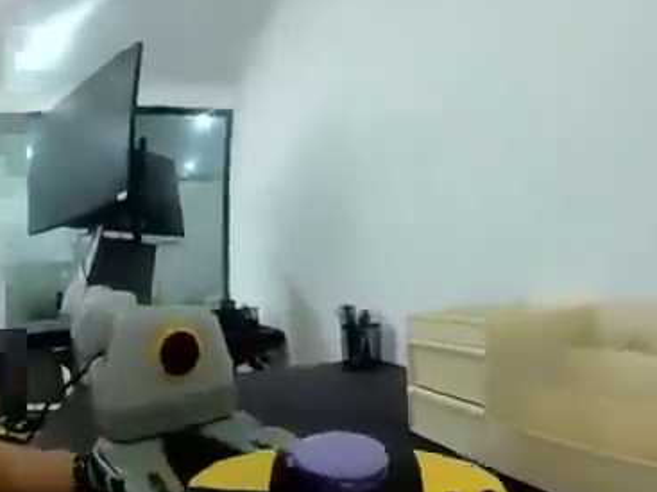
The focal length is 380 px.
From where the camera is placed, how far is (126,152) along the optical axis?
0.65 metres

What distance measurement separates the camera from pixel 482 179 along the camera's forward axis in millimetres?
598

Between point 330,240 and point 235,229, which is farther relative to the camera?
point 235,229

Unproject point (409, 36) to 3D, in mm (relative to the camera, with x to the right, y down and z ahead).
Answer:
(179, -496, 778)

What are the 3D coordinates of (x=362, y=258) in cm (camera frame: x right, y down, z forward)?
(8.6, 3.1, 96.1)

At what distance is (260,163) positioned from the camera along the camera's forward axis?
6.197 ft

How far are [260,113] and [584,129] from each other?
1754 mm

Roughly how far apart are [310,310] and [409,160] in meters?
0.67

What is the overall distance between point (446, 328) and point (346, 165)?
752mm

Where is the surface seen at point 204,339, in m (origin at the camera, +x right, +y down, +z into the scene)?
(-0.063, 0.046, 0.180)

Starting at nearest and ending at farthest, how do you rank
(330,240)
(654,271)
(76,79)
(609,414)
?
(609,414) < (654,271) < (330,240) < (76,79)

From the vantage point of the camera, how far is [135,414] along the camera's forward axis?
5.87 inches

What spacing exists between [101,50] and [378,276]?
222.2 centimetres

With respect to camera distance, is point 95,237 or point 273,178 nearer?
point 95,237

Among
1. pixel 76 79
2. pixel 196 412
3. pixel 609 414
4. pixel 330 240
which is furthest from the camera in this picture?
pixel 76 79

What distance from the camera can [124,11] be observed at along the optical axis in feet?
5.06

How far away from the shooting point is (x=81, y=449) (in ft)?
1.09

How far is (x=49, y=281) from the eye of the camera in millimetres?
2067

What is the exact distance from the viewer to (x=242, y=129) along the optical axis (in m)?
2.32

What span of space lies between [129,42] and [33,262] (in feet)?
5.16

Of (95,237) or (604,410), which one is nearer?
(604,410)

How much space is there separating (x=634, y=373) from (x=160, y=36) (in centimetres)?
247.1

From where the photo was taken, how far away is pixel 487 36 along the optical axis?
56.4cm
